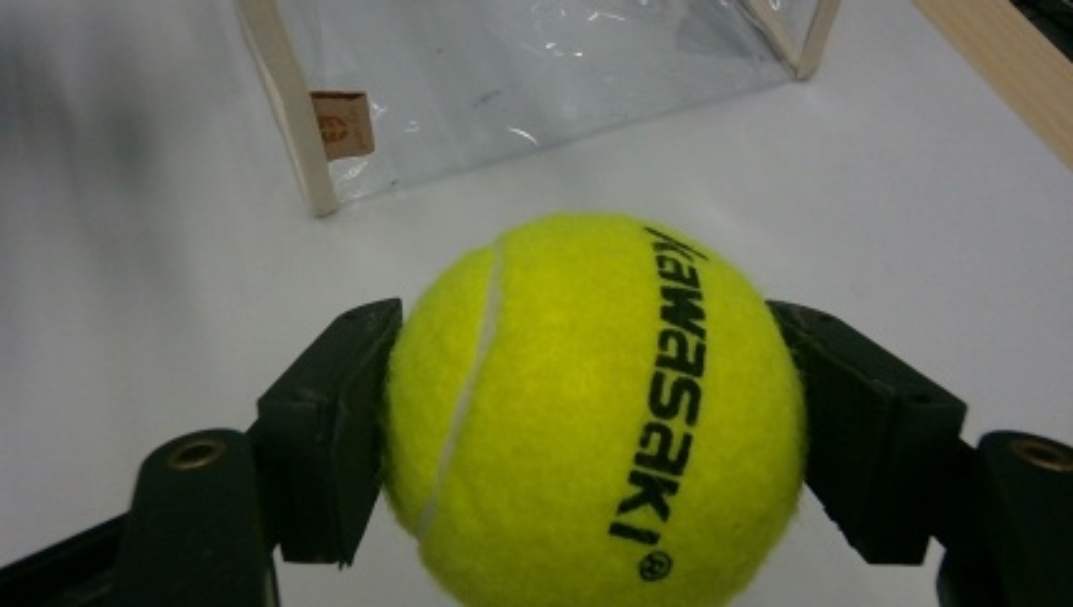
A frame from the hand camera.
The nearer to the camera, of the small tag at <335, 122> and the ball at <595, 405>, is the ball.
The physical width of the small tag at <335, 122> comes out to 0.02 meters.
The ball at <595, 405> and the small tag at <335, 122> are 0.16 meters apart.
